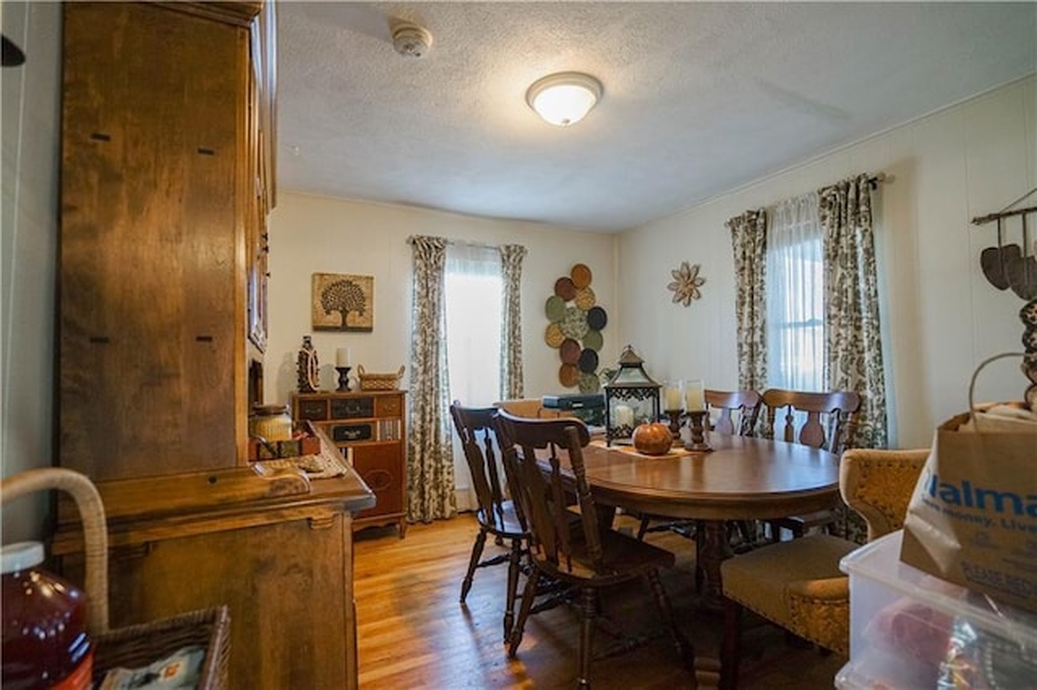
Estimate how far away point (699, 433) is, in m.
2.182
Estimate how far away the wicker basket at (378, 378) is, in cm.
341.8
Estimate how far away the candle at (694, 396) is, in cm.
216.0
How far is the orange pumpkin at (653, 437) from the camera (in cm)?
205.5
